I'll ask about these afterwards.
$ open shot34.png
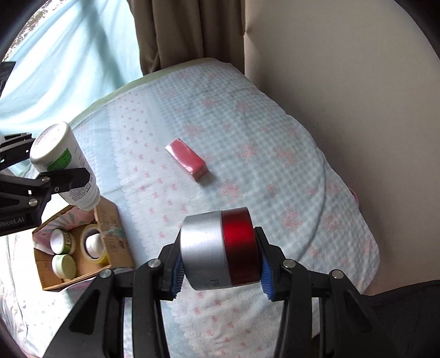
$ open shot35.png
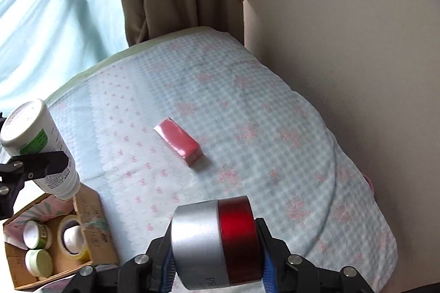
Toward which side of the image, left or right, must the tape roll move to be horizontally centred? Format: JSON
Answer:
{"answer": "right"}
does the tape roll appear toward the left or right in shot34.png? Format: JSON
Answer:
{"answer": "left"}
